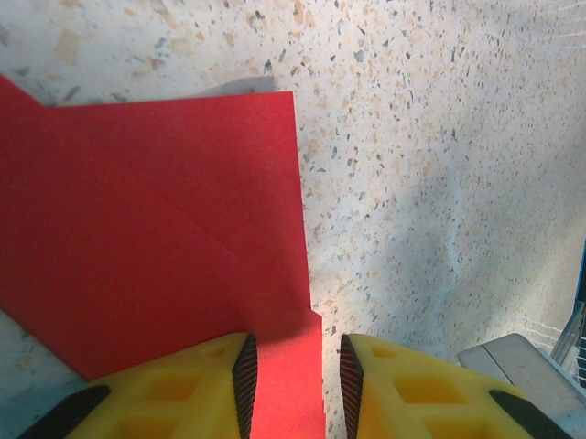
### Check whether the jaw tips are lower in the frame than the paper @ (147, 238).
Yes.

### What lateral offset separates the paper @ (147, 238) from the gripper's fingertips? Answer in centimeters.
It's 3 centimeters to the left.

